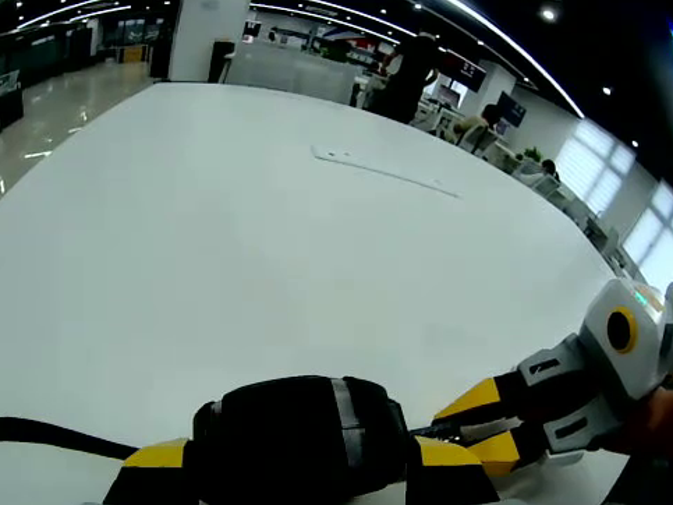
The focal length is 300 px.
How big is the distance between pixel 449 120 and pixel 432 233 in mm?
3530

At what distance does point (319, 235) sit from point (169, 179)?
0.609 ft

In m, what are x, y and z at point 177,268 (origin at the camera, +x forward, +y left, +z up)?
(0.204, 0.122, -0.009)

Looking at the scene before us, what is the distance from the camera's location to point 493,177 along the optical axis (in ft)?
3.174

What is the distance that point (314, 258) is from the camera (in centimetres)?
26.3

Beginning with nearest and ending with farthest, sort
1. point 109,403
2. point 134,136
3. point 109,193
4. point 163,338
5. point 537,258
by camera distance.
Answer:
point 109,403 → point 163,338 → point 109,193 → point 134,136 → point 537,258

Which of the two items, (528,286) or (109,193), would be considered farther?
(528,286)

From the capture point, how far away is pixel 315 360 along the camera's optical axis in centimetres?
18.5

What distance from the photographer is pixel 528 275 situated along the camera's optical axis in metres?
0.427

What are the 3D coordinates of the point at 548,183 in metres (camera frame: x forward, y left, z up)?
(2.763, -2.482, 0.913)

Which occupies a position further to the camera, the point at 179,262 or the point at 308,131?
the point at 308,131

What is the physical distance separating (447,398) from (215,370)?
169 millimetres

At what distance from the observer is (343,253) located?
11.21 inches

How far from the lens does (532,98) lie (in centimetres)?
430.3

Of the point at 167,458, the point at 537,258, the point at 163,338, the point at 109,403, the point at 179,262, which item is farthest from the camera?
the point at 537,258

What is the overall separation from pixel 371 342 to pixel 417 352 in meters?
0.041

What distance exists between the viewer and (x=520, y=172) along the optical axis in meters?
3.041

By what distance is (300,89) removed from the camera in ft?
3.261

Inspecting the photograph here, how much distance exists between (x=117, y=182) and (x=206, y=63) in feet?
15.608

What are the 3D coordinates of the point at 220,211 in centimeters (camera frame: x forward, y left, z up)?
(27.5, 11.3, 4.3)

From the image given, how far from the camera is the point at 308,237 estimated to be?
11.21 inches

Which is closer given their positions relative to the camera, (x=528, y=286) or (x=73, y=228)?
(x=73, y=228)

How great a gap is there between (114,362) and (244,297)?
10.3 cm
